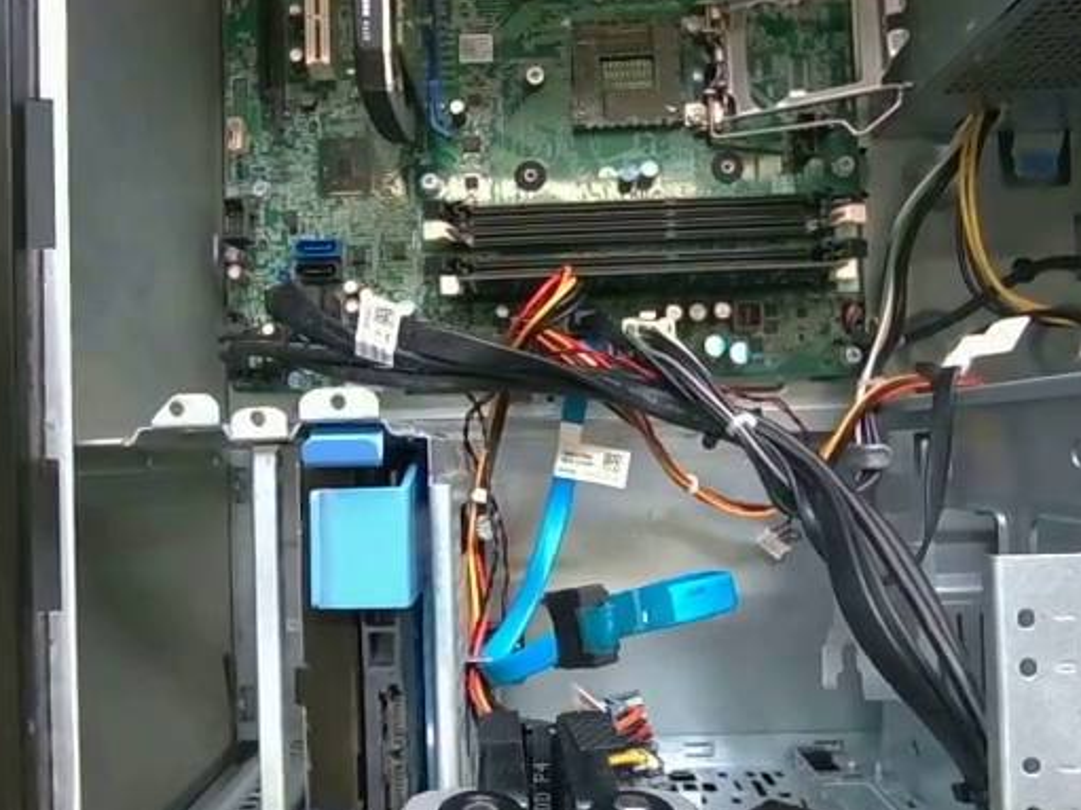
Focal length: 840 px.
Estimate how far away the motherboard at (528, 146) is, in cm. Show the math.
Real span ≈ 24.1 cm
Opposite edges: (227, 146), (857, 146)
Span in pixels = 857 − 227 = 630 px
Distance = focal length × real span ÷ span in pixels = 840 × 24.1 ÷ 630 = 32.1 cm
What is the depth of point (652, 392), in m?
0.262
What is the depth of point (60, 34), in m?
0.177
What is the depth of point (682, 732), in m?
0.332
